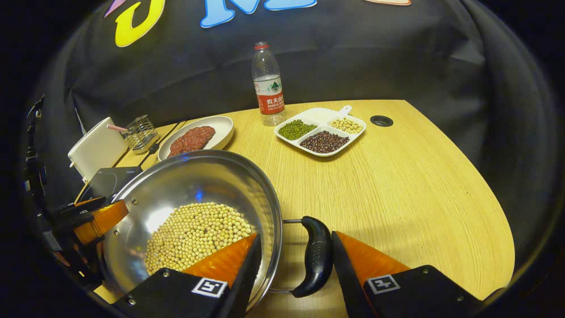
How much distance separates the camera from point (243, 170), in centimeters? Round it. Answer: 20
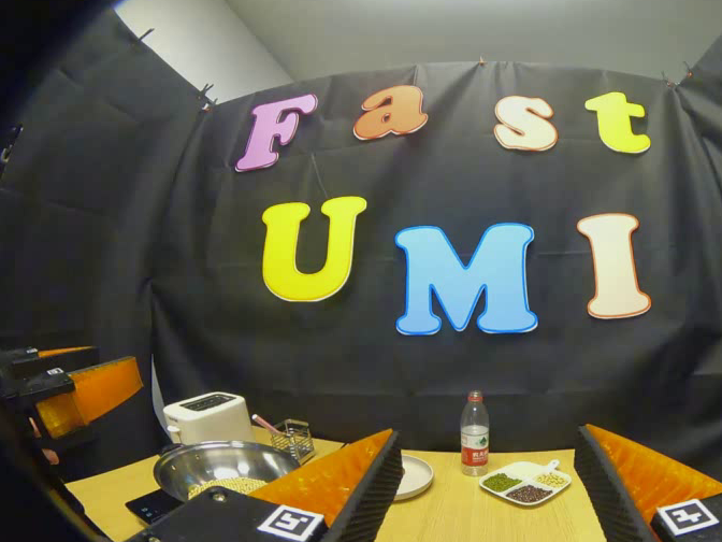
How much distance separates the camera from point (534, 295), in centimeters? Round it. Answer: 74
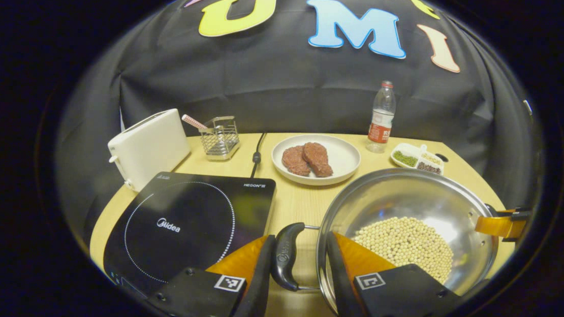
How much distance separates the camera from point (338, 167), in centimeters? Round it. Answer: 37
